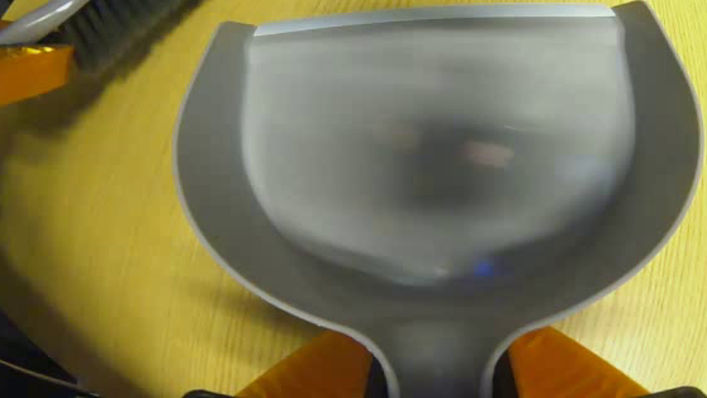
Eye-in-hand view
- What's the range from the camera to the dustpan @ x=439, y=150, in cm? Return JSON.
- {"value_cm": 16.2}
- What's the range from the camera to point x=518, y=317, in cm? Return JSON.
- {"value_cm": 11.6}
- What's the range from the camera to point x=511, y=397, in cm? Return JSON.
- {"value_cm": 8.8}
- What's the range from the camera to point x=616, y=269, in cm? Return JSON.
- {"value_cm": 10.7}
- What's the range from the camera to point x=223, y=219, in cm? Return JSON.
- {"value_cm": 14.9}
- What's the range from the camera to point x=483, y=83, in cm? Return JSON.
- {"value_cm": 15.8}
